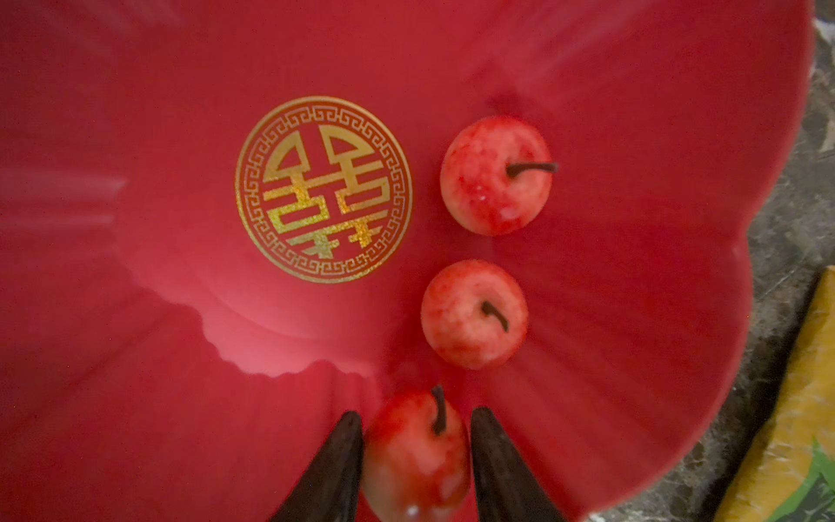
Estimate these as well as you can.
If the red bowl seen at (189, 359) were slid sideways to the farther side edge of the photo, which edge would it reach, right or left?
Options: left | right
-> right
The red bowl seen at (189, 359) would fall on which page of a book spread, right or left, if the image is printed mirrored?
Options: right | left
-> right
